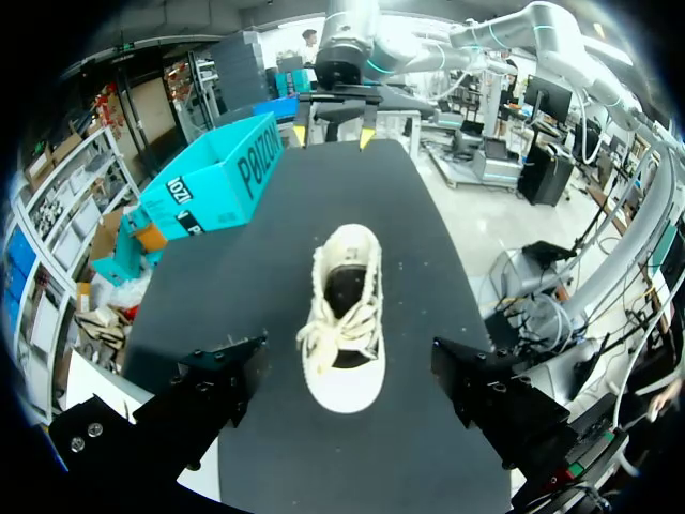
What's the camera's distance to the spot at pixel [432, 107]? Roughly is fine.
116 cm from the camera.
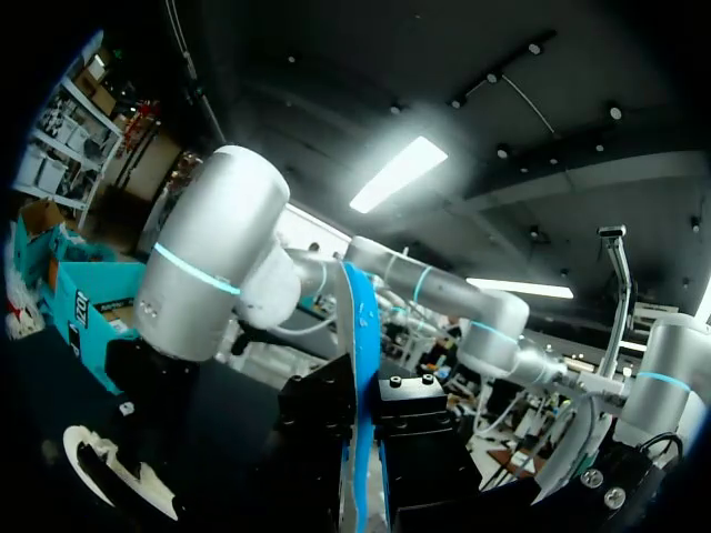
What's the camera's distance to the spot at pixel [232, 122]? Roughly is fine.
257 cm from the camera.
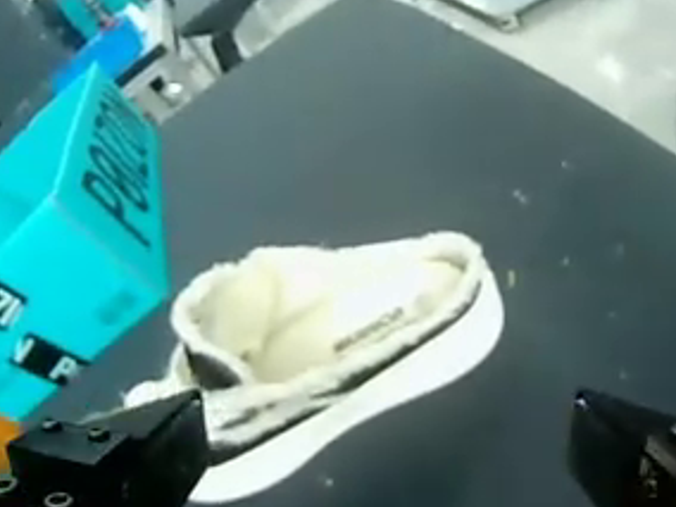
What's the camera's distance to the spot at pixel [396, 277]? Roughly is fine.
31 cm from the camera.
